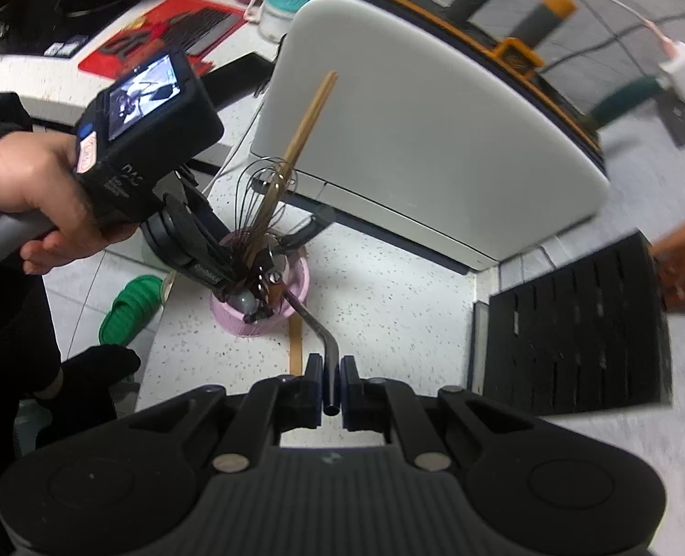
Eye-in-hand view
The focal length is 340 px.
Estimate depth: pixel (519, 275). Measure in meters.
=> Around 0.45 meters
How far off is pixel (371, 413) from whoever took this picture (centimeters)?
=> Around 9 centimeters
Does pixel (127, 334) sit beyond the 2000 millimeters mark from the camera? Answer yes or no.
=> No
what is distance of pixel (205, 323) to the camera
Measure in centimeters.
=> Around 35 centimeters
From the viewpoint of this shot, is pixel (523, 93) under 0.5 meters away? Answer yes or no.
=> Yes
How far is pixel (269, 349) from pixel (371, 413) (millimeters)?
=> Around 290 millimeters
